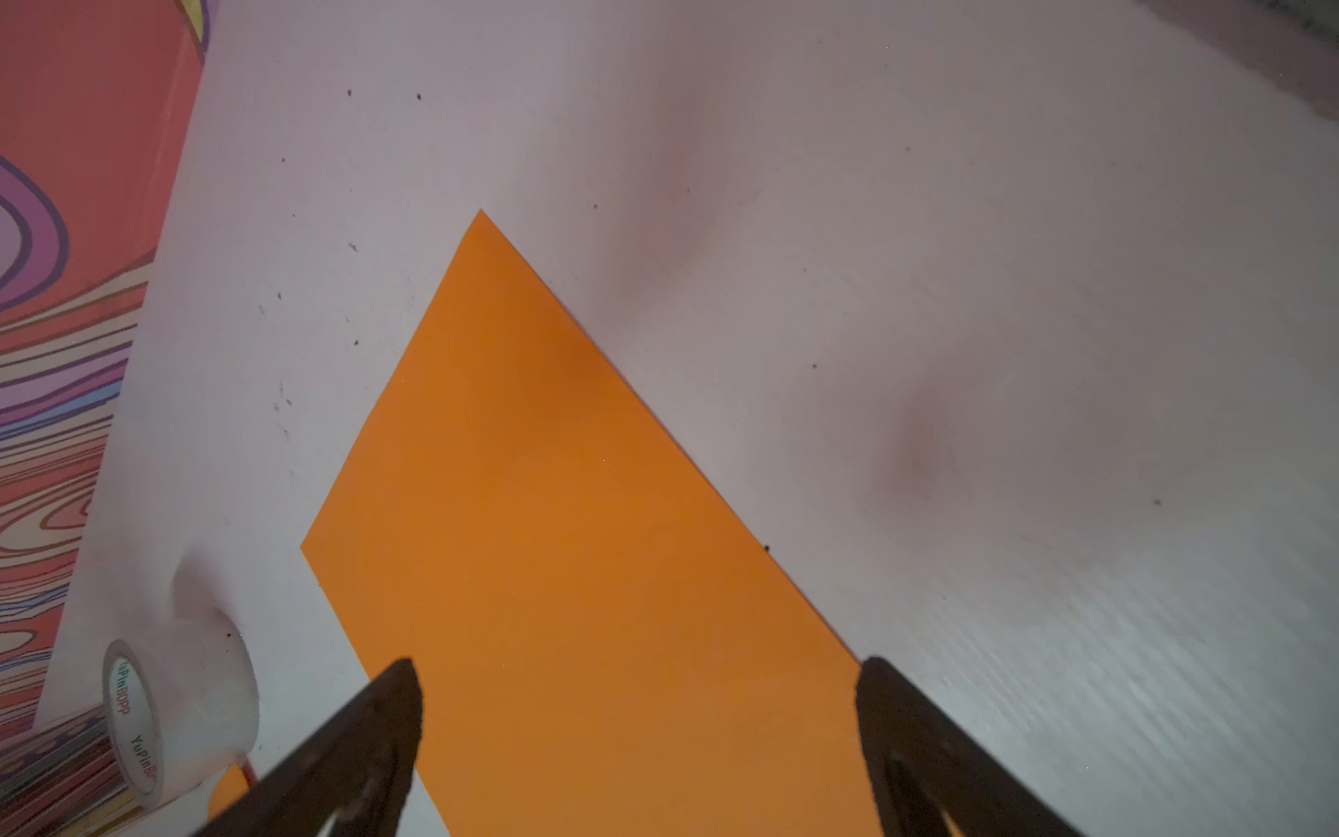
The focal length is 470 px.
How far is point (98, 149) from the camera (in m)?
0.298
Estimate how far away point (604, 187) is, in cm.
16.2
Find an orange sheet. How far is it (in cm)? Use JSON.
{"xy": [527, 547], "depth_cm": 18.9}
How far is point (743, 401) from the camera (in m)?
0.143
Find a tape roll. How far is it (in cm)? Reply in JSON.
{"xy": [178, 678], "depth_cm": 27.6}
